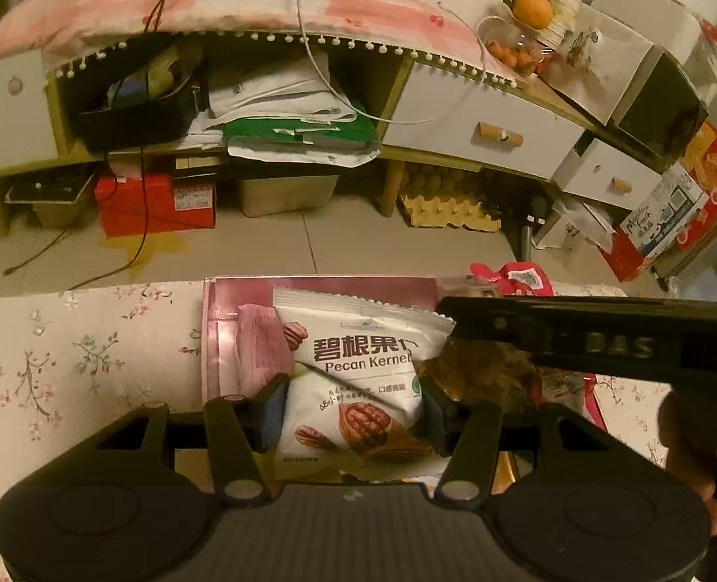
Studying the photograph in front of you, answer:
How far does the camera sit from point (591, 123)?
25.97 inches

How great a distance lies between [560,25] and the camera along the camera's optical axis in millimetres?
615

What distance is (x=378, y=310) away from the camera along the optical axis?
0.14 m

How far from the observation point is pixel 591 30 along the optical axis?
57.7 centimetres

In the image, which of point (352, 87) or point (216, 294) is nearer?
point (216, 294)

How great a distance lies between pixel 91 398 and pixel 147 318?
0.06 meters

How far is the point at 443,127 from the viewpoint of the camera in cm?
60.9

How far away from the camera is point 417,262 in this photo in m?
0.78

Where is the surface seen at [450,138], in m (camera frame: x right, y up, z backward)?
(0.173, 0.286, -0.633)

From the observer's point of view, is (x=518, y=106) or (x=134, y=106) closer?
(x=134, y=106)

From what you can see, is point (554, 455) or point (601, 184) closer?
point (554, 455)

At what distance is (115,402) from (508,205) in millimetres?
957

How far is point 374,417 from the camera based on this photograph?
0.12m

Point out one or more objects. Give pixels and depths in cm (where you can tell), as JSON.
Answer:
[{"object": "white pecan packet", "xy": [359, 371], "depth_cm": 12.4}, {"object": "pink box", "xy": [215, 335]}, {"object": "flowered tablecloth", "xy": [83, 356], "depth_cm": 17.7}]

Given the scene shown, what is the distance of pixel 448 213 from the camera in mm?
879

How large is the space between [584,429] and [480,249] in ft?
2.78

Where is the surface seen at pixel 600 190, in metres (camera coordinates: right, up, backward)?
(0.655, 0.274, -0.810)

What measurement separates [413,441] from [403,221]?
76.2cm
